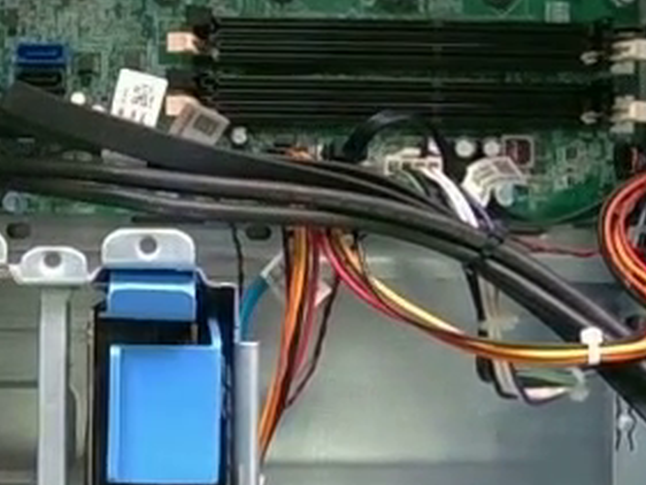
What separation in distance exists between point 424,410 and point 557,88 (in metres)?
0.122

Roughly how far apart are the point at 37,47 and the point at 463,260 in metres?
0.156

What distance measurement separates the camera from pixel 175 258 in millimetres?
169

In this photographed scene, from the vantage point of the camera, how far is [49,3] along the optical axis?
30.6 centimetres

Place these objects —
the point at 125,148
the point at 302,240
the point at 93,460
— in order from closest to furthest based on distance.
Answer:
the point at 93,460, the point at 125,148, the point at 302,240

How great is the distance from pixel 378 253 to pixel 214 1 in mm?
107

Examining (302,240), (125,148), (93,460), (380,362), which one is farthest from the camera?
(380,362)

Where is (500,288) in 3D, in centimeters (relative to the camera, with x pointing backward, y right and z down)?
(-26.7, 4.9, 1.3)

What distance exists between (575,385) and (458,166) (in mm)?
80

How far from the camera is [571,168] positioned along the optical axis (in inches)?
13.24

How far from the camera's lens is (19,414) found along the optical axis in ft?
1.020

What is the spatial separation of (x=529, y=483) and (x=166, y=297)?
0.222 metres

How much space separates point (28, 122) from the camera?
0.244 m

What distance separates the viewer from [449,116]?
321 mm

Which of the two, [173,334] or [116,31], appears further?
[116,31]

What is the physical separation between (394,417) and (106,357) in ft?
0.616

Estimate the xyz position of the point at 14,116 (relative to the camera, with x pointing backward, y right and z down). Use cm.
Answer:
(-24.5, -8.6, -3.6)

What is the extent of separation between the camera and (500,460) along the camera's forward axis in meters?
0.345

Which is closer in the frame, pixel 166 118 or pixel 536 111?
pixel 166 118

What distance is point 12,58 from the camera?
30.1cm

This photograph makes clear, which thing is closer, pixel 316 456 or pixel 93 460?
pixel 93 460

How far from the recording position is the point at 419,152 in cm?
30.7

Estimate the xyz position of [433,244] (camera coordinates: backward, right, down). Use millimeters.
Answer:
(-264, 30, 1)
